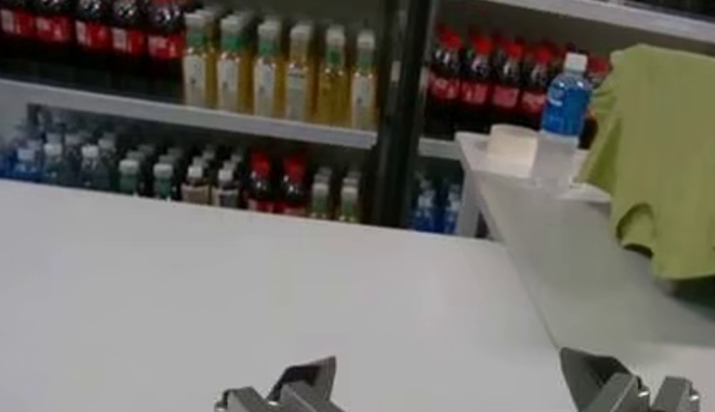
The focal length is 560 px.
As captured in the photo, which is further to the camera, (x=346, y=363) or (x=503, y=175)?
(x=503, y=175)

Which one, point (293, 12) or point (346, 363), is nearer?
point (346, 363)

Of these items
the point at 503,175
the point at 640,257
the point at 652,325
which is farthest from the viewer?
the point at 503,175

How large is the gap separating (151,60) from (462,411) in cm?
114.6

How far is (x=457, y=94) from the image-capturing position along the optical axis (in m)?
1.289

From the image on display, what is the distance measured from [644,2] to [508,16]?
0.329 m

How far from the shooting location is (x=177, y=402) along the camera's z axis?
0.341 meters

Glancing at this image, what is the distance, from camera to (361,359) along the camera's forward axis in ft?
1.298

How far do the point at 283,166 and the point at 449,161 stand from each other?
42.3 centimetres

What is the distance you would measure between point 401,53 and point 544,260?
0.678 m

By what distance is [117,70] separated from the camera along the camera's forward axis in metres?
1.305

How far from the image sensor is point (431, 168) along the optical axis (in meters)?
1.456

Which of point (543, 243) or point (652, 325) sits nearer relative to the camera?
point (652, 325)

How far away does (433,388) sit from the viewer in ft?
1.228

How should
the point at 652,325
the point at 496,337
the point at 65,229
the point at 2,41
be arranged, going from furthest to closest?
the point at 2,41
the point at 65,229
the point at 652,325
the point at 496,337

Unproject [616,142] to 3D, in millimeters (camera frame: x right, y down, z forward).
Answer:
(356, -88, 732)

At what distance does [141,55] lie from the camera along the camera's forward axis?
4.192ft

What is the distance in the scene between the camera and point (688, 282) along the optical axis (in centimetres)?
57.9

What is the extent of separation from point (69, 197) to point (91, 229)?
0.083 m

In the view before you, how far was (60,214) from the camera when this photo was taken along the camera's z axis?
0.565 metres

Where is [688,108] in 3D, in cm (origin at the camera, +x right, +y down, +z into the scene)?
(33.2, -9.9, 52.6)

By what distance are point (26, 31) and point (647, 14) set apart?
1311mm

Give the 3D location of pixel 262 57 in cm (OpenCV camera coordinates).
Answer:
(-19.9, -32.1, 128.0)
